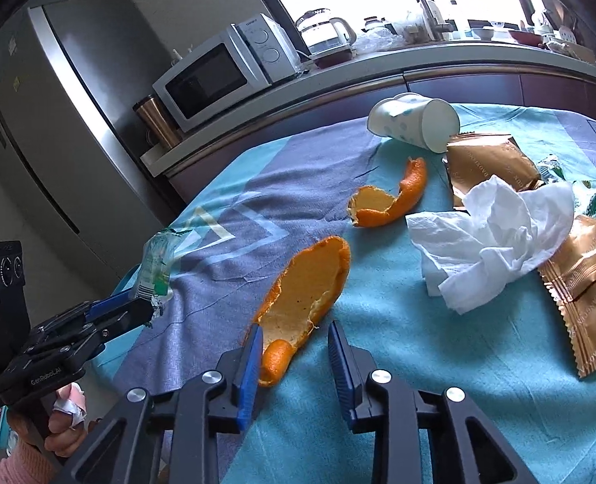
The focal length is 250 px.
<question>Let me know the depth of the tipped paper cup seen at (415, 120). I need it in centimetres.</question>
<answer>About 19.2 centimetres</answer>
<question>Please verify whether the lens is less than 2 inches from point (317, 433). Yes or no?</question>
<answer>No</answer>
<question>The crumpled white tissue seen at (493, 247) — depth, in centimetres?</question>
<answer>About 8.4 centimetres</answer>
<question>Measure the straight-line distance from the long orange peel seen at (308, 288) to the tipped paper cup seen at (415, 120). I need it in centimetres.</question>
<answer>About 18.1 centimetres</answer>
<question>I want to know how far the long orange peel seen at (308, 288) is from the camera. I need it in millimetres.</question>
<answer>About 130 millimetres</answer>
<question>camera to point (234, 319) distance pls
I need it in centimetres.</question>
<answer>About 16.6 centimetres</answer>
